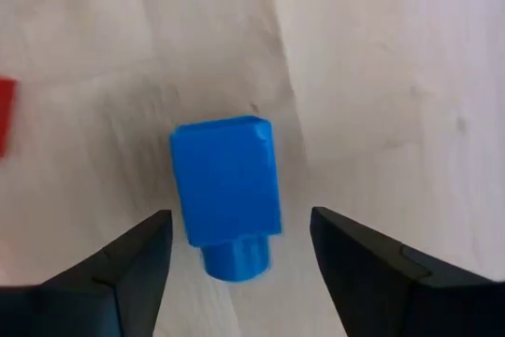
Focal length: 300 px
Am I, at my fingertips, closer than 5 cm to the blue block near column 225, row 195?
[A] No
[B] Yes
[B] Yes
